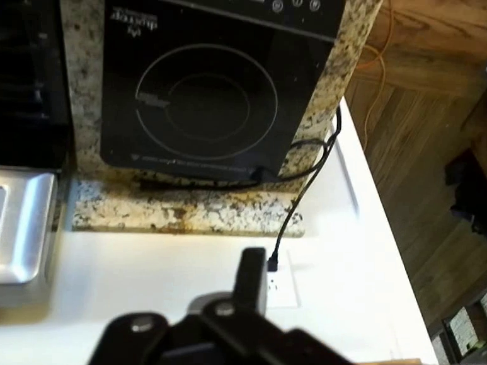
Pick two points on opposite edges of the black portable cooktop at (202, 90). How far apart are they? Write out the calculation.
Real size ≈ 29.8 cm
Edges: (103, 90), (314, 90)
Size in the image = 314 − 103 = 211 px
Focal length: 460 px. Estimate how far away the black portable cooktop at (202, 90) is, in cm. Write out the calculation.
Depth = focal length × real size ÷ size in the image = 460 × 29.8 ÷ 211 = 65.0 cm
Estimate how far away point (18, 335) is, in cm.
65.2
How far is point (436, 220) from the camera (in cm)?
303.4
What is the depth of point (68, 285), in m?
0.721
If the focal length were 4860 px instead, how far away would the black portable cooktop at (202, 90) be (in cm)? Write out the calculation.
Depth = focal length × real size ÷ size in the image = 4860 × 29.8 ÷ 211 = 686.4 cm
